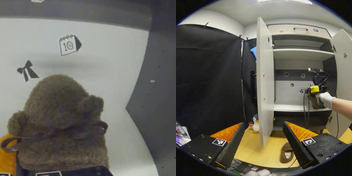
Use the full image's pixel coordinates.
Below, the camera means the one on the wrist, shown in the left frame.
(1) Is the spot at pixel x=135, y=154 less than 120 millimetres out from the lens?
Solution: no
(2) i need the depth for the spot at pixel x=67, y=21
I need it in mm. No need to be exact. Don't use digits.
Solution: two hundred fifty-six millimetres
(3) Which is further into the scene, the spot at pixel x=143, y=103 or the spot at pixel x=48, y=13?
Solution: the spot at pixel x=143, y=103
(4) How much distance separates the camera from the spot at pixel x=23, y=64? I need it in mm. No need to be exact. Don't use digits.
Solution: two hundred seventy-nine millimetres
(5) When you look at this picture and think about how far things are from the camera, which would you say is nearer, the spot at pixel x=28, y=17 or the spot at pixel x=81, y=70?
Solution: the spot at pixel x=28, y=17
